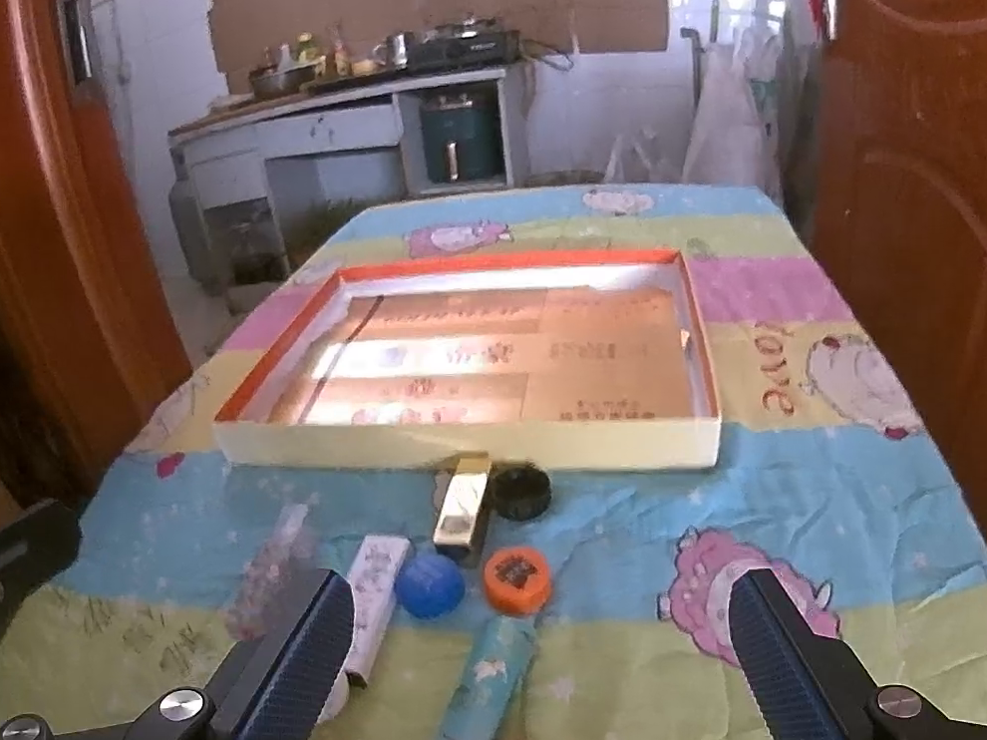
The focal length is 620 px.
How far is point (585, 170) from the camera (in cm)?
213.7
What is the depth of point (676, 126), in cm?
201.7
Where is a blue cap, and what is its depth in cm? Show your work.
Position in the image: (427, 583)
Endpoints: (411, 613), (448, 558)
Apparent size = √((448 − 411)² + (613 − 558)²) = 66 px
Actual size ≈ 3.0 cm
Depth = focal length × actual size / apparent size = 620 × 3.0 / 66 = 28.2 cm
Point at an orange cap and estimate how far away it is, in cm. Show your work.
Position in the image: (515, 574)
Endpoints: (484, 581), (550, 581)
Apparent size = 550 − 484 = 66 px
Actual size ≈ 2.9 cm
Depth = focal length × actual size / apparent size = 620 × 2.9 / 66 = 27.2 cm
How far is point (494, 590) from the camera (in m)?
0.254
